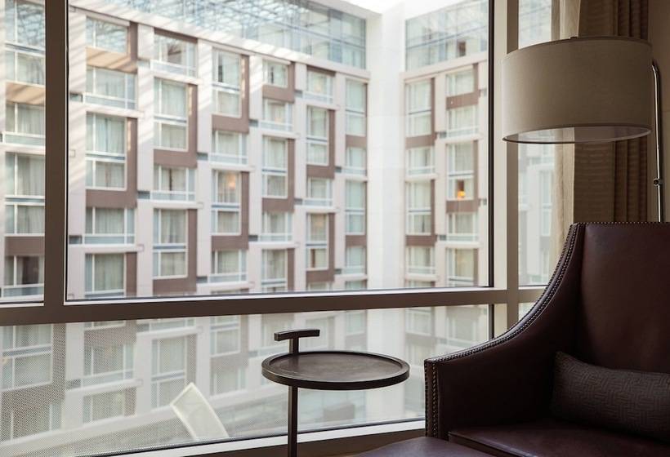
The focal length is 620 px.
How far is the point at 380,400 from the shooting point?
298cm

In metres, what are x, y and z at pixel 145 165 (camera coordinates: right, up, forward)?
(-0.77, 0.26, 2.52)

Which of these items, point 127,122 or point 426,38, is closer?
point 127,122

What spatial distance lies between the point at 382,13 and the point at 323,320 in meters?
1.47

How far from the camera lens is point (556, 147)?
3.09 meters

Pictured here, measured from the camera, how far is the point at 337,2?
2842 millimetres

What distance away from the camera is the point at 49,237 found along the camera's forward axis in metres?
2.30

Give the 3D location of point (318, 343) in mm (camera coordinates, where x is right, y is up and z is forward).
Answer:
(-77, -527, 2850)

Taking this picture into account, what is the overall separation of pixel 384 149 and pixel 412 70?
1.35 feet

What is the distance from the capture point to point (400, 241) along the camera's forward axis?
2.98 m

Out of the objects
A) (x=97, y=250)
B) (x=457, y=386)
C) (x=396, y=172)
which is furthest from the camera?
(x=396, y=172)

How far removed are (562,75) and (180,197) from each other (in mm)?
1546

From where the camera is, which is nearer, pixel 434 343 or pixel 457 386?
pixel 457 386

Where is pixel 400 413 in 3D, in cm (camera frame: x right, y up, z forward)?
(32, -90, 301)

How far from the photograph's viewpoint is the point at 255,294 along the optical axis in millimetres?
2689

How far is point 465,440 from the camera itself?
1888 mm

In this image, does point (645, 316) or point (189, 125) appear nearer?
point (645, 316)

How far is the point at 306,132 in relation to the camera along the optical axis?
9.15 feet

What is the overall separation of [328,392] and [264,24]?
1678 mm

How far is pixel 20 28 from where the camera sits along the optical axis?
2334mm

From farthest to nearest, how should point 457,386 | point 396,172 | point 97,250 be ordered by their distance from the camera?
point 396,172 → point 97,250 → point 457,386

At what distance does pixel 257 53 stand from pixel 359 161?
0.67 metres

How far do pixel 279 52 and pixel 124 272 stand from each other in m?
1.16
